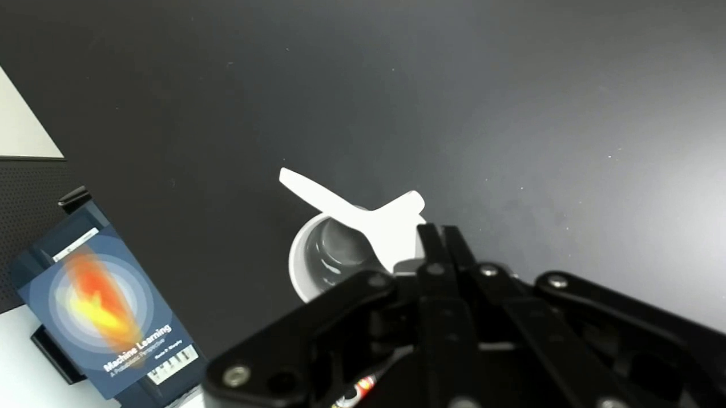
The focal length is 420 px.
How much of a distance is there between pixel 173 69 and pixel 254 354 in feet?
1.361

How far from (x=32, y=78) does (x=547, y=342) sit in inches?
20.98

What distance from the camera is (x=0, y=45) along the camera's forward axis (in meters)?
0.428

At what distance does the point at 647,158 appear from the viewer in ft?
1.425

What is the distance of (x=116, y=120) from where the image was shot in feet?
1.424

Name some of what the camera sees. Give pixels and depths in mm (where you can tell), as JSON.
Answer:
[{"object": "spoon", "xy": [325, 199]}, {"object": "blue book-like cover", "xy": [106, 312], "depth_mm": 688}]

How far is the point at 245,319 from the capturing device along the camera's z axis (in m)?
0.453

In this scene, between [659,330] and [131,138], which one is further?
[131,138]

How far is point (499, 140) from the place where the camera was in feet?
1.424

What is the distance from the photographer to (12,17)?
42.6 cm

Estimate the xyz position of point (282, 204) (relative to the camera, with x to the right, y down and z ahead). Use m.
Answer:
(-0.084, 0.000, 0.441)

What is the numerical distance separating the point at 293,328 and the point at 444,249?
65 millimetres

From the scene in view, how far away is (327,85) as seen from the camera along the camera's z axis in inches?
16.94

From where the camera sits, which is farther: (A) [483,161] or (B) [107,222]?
(B) [107,222]

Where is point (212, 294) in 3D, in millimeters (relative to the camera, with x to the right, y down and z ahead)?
(-162, 97, 451)

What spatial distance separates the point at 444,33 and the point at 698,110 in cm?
27.4

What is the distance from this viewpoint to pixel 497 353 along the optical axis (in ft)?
0.312
